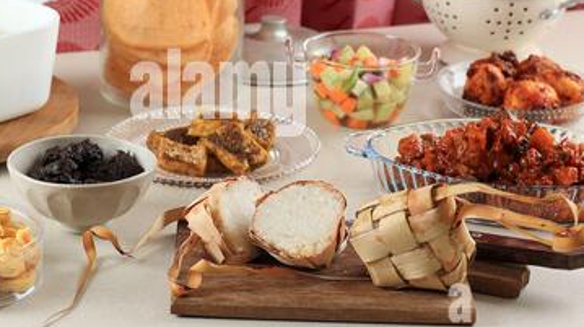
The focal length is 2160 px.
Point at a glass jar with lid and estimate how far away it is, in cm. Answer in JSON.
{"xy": [168, 10], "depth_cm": 213.8}
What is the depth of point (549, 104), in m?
2.133
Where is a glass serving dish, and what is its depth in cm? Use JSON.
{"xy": [280, 153], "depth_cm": 205.7}
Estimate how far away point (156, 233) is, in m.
1.887
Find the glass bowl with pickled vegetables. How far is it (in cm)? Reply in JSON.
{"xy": [361, 75], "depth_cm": 213.2}
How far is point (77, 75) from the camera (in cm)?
228.0
